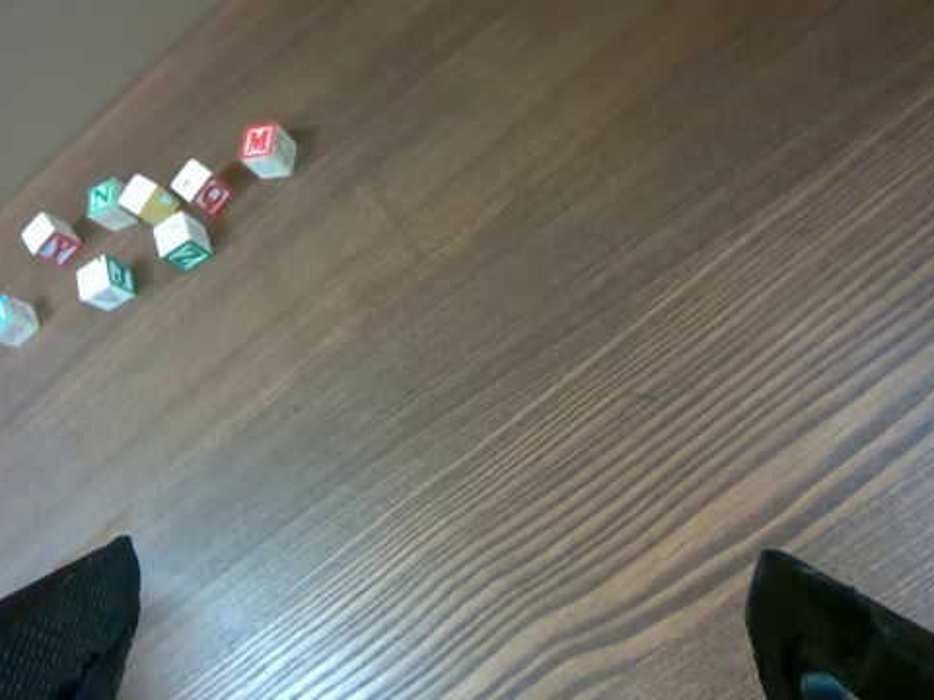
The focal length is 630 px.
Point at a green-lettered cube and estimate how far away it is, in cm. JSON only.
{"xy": [106, 212], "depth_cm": 54.5}
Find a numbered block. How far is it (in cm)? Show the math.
Pixel: (269, 148)
Endpoints: (240, 151), (294, 151)
Apparent span = 294 − 240 = 54 px
Real span ≈ 4.2 cm
Depth = focal length × real span / apparent span = 630 × 4.2 / 54 = 49.0 cm
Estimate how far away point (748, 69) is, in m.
0.410
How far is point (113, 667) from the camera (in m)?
0.088
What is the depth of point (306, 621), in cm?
39.9
